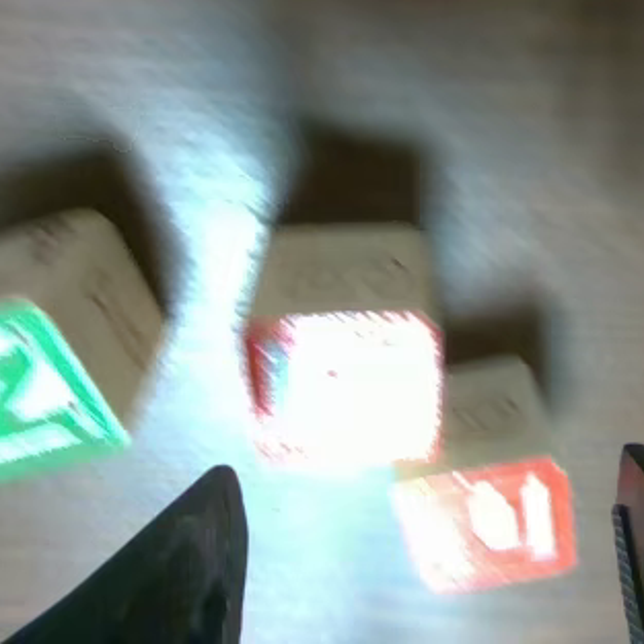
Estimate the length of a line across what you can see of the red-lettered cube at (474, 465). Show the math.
True span ≈ 4.2 cm
Edges: (454, 371), (501, 584)
Apparent span = √((501 − 454)² + (584 − 371)²) = 218 px
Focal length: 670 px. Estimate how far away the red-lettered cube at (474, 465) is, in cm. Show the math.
Distance from the camera = focal length × true span ÷ apparent span = 670 × 4.2 ÷ 218 = 12.9 cm
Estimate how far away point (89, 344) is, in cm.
10.3
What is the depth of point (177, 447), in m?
0.148
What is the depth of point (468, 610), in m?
0.185
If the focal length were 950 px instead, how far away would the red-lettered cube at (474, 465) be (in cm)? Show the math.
Distance from the camera = focal length × true span ÷ apparent span = 950 × 4.2 ÷ 218 = 18.3 cm
